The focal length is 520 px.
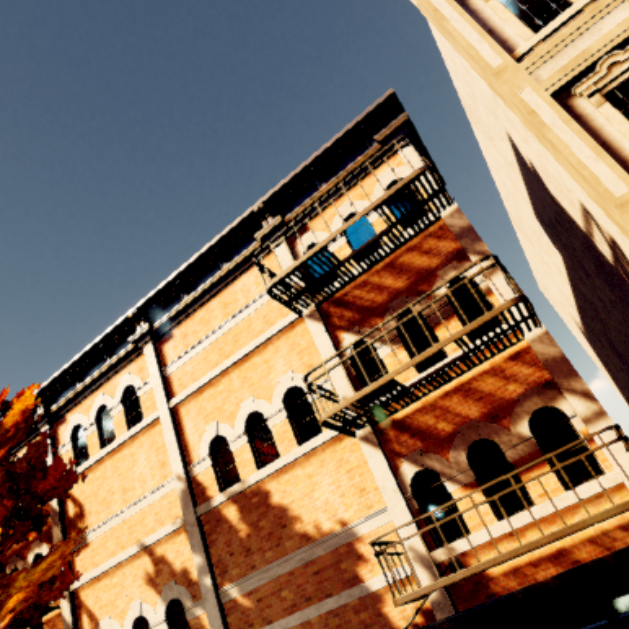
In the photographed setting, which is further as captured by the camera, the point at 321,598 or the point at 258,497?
the point at 258,497

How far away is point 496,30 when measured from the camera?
9093mm

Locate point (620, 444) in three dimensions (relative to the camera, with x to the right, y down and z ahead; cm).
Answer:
(387, 169, 671)

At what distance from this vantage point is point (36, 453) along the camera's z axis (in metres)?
8.74

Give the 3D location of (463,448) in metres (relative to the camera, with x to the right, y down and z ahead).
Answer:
(2.22, 2.06, 7.78)

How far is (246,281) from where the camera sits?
11330 mm

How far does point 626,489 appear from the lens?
261 inches

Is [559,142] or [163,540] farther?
[163,540]

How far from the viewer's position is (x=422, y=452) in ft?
26.5

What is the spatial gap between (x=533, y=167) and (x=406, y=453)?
575 centimetres

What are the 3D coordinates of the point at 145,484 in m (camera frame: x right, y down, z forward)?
(-3.69, 3.73, 10.80)

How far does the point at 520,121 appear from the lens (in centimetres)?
862

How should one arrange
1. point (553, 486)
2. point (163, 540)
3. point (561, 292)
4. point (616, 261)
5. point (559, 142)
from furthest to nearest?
point (561, 292)
point (163, 540)
point (616, 261)
point (559, 142)
point (553, 486)

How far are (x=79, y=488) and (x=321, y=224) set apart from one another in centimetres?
838

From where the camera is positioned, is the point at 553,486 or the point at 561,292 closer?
the point at 553,486

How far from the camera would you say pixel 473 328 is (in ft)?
22.8

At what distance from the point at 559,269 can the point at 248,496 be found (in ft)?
33.2

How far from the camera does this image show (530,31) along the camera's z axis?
343 inches

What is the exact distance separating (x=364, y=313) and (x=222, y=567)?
17.6 ft

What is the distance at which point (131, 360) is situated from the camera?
40.8 feet

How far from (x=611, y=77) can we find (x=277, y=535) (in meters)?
8.52

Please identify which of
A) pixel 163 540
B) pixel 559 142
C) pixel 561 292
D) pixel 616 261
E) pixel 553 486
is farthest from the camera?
pixel 561 292

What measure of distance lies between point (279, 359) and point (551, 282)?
1099 cm
